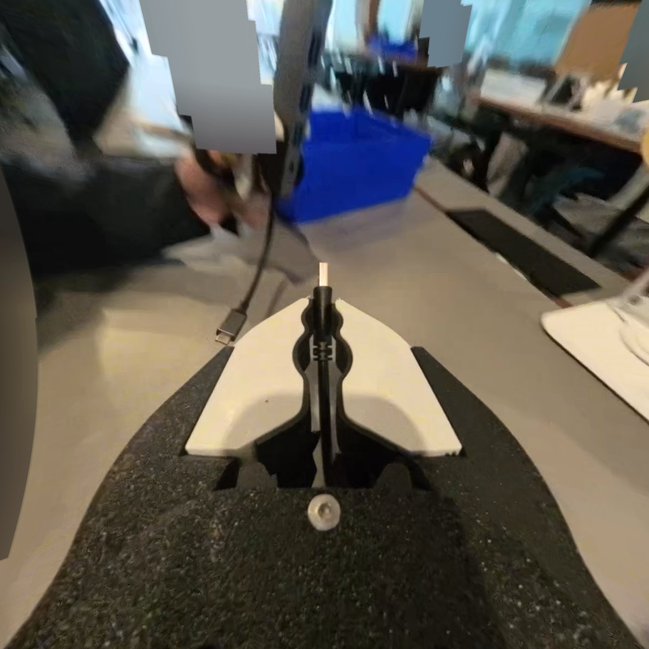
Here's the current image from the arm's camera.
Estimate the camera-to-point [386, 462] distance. 6.5 cm.
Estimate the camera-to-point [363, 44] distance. 292.7 cm.
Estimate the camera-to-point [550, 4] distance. 311.3 cm.
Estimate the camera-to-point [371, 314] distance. 30.1 cm.
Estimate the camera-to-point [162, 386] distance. 21.7 cm.
